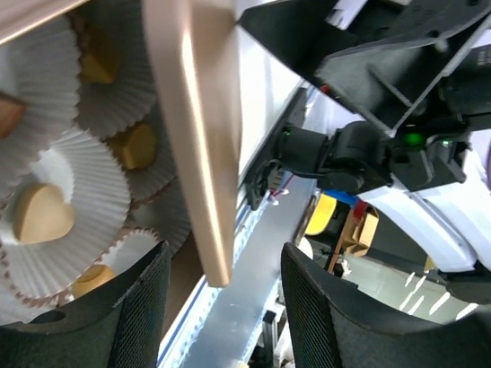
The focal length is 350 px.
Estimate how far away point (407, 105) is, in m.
0.240
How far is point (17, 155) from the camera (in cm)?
13.2
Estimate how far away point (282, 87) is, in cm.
45.8
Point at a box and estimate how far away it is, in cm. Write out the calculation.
Pixel: (358, 234)
Edge pixels: (344, 226), (373, 236)
Size in pixels = √((373 - 344)² + (236 - 226)²) = 31 px
Real size ≈ 26.2 cm
Distance = focal length · real size / size in pixels = 350 · 26.2 / 31 = 295.8 cm
